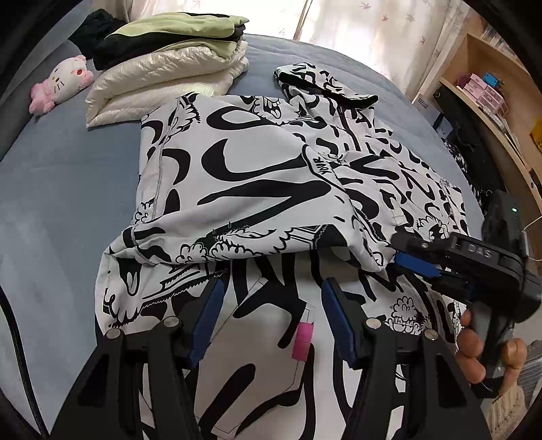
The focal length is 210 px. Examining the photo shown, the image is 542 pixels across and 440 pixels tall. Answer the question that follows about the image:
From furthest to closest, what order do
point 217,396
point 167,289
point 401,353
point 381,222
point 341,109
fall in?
point 341,109, point 381,222, point 167,289, point 217,396, point 401,353

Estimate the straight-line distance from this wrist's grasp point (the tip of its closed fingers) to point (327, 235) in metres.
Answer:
0.054

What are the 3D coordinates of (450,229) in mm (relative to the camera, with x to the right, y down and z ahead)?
(356, -1, 302)

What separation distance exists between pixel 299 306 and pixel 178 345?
5.21 inches

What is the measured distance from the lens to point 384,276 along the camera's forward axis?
0.220 m

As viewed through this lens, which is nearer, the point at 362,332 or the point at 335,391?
the point at 362,332

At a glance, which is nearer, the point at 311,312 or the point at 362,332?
the point at 362,332

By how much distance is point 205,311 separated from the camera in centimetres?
8.7

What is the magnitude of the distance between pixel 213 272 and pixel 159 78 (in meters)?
0.311

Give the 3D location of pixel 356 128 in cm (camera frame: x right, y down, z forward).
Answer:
(18.3, -21.4, 37.9)

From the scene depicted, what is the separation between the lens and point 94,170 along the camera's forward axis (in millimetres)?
211

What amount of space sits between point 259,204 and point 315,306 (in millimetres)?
106

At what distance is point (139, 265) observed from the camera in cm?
16.1

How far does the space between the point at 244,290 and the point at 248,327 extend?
3.3 centimetres

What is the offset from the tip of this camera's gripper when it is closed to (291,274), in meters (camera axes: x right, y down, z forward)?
(0.020, 0.009, 0.069)

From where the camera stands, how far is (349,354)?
6.7cm

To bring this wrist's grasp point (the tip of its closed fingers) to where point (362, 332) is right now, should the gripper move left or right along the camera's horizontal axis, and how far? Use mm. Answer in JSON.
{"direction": "right", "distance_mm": 38}

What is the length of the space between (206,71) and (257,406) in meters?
0.428

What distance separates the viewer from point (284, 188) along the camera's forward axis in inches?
6.44

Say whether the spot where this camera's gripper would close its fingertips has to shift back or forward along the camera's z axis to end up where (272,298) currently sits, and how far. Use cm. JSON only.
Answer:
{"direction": "forward", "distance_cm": 5.0}

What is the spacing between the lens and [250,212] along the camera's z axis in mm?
163

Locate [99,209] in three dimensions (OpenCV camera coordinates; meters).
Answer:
(-0.202, -0.024, 0.188)

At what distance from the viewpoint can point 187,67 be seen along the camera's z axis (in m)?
0.233

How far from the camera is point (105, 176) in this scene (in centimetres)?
21.0

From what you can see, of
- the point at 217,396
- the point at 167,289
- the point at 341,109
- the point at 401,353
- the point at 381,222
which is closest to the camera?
the point at 401,353

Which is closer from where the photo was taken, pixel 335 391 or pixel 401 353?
pixel 401 353

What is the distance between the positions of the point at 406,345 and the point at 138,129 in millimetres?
398
